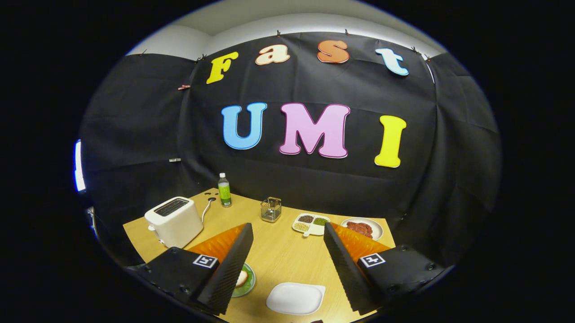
Can you tell how much farther the camera is from the spot at (x=231, y=170) than from the spot at (x=186, y=252)? [centimeters] Answer: Around 82.8cm, I think.
Quick one: depth of the spot at (x=332, y=95)? [centimeters] Answer: I'd say 62.8cm.
Tell me the distance from the viewpoint to the spot at (x=303, y=204). [centimeters] Answer: Close to 79.6cm.
Which is the closer of the two, the spot at (x=239, y=159) or the spot at (x=332, y=251)? Answer: The nearer one is the spot at (x=332, y=251).
